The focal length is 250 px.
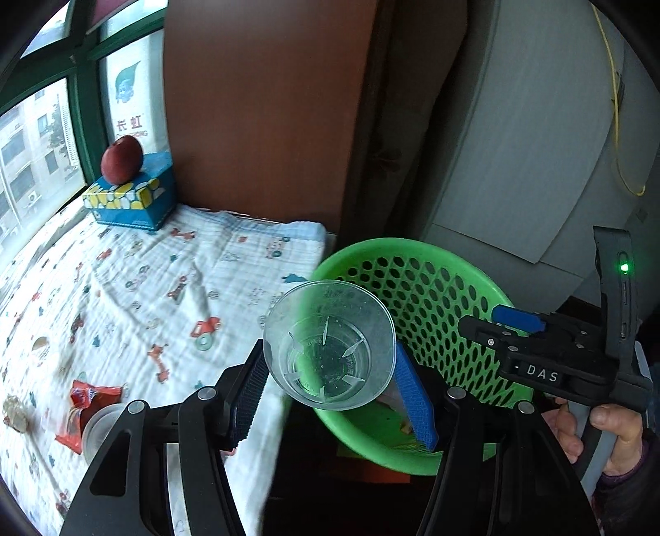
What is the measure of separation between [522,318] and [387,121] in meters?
0.517

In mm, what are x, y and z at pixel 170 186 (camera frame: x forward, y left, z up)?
(362, 279, 165)

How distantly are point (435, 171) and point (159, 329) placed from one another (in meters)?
0.630

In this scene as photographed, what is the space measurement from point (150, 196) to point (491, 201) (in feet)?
2.264

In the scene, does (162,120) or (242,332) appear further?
(162,120)

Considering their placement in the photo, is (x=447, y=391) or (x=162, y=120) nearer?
(x=447, y=391)

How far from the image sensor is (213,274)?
308 millimetres

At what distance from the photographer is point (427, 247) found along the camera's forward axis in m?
0.311

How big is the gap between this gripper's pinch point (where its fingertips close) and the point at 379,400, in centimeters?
32.6

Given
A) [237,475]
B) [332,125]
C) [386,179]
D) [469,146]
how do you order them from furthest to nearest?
[386,179]
[469,146]
[332,125]
[237,475]

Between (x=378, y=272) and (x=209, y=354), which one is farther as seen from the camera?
(x=378, y=272)

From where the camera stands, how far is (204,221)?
0.373m

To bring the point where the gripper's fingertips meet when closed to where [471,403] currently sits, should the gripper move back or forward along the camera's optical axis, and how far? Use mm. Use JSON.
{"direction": "back", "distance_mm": 64}

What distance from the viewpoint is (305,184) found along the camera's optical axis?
0.334m

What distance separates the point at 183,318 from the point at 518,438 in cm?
31.3

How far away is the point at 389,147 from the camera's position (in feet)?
1.800

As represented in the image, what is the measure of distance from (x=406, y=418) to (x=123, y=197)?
60.6 centimetres

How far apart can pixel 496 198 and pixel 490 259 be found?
0.196 meters

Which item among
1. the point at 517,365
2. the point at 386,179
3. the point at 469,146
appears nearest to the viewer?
the point at 517,365

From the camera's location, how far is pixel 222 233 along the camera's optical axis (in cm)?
35.6

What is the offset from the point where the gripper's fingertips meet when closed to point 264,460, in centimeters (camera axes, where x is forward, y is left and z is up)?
(4.3, 5.6, -12.1)

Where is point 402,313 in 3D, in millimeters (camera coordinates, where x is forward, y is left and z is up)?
(388, -115, -53)

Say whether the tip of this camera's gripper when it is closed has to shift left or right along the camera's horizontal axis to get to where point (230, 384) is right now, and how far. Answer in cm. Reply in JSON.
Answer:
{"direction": "left", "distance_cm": 3.5}

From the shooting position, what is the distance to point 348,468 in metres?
0.384

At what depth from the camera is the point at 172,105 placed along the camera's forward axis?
0.846 ft

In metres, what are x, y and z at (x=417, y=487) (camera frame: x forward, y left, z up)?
(0.363, -0.179, -0.420)

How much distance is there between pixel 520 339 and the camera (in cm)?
13.0
